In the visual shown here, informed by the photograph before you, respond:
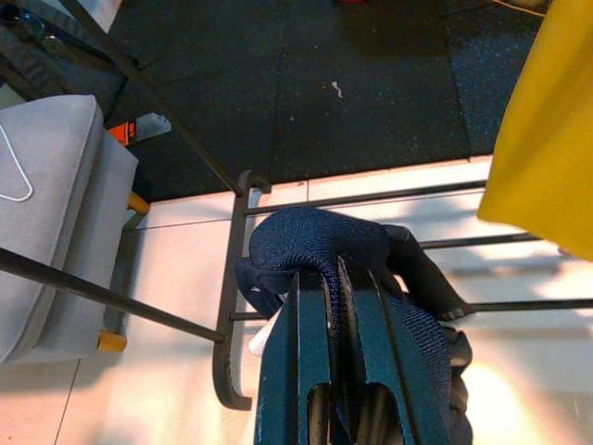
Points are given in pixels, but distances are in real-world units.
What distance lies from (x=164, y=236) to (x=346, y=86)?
2.048ft

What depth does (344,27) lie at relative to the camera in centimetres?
111.6

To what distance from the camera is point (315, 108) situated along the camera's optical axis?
1.01 meters

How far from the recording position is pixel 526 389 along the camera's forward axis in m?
0.62

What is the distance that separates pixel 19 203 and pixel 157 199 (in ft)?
1.30

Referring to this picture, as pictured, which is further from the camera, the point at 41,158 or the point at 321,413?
the point at 41,158

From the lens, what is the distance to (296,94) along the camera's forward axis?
1053 mm

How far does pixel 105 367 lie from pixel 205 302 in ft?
0.92

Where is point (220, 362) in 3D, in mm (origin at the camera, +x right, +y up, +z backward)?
(-132, -251, -660)

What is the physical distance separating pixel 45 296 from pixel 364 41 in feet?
3.22

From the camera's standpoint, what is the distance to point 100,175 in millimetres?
790

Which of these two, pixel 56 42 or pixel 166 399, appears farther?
pixel 56 42

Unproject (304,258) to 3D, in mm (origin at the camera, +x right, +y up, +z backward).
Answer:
(2, -11, -109)

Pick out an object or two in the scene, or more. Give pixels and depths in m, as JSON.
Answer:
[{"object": "dark navy knitted garment", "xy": [320, 245], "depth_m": 0.115}]

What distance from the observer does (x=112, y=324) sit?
0.91m

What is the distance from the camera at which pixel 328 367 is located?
70mm

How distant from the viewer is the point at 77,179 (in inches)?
27.69

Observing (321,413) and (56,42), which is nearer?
(321,413)
